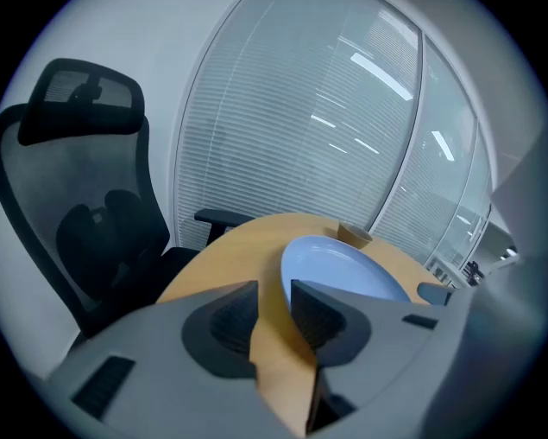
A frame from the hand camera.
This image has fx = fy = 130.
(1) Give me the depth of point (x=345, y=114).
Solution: 440 mm.
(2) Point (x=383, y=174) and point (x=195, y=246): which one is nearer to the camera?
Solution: Point (x=383, y=174).
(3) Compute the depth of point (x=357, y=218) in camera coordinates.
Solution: 651 mm.
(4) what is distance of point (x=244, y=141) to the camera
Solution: 500 mm.
